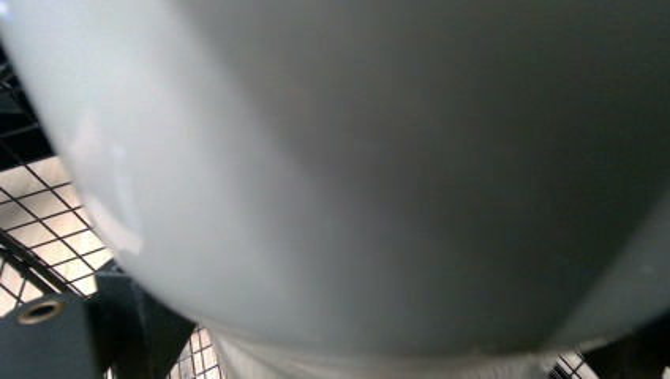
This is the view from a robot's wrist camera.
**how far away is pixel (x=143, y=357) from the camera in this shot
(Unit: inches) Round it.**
3

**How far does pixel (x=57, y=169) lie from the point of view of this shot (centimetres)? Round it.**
37

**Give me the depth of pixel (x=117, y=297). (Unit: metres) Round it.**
0.07

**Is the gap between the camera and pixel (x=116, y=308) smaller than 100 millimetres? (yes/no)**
yes

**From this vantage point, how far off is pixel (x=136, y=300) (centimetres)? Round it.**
7

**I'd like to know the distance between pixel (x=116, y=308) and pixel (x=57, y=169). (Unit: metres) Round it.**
0.40

